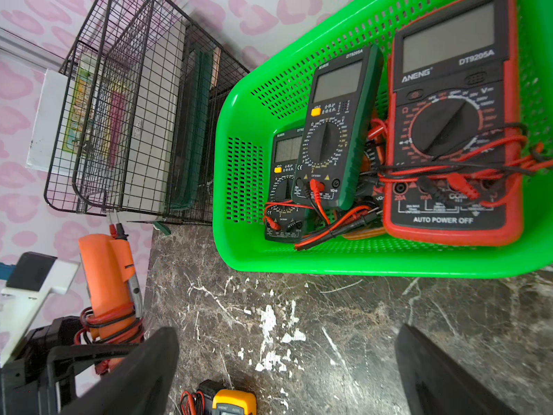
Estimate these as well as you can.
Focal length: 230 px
Between the point at (235, 45) and the point at (222, 173), which is at greater depth?
Answer: the point at (235, 45)
Give the range difference of the point at (88, 43) relative to the point at (278, 91). Use centimeters. Round it. Don't use digits.
Answer: ten centimetres
Is it the point at (479, 13) or the point at (328, 122) that's farther from the camera?
Answer: the point at (328, 122)
What is the depth value of the point at (401, 387) in centimeters? Round it. Don't use digits.
Answer: twenty-six centimetres
